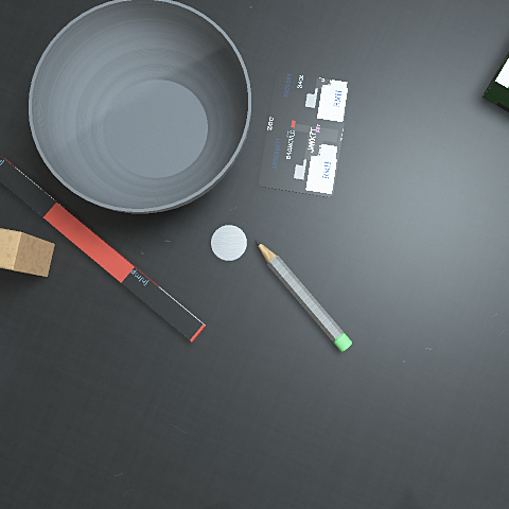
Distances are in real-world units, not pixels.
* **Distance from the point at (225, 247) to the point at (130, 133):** 106mm
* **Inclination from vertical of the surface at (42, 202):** 89°
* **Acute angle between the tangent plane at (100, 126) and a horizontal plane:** 38°
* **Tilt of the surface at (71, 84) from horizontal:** 56°
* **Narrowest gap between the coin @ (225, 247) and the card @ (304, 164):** 34mm
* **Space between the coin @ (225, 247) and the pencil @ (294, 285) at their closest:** 7mm
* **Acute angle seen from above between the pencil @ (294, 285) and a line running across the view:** 50°
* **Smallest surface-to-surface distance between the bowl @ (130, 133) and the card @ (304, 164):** 30mm
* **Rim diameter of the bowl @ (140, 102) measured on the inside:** 136mm
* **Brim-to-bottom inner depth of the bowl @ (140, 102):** 53mm
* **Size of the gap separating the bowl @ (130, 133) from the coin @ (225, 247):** 34mm
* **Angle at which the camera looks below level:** 83°
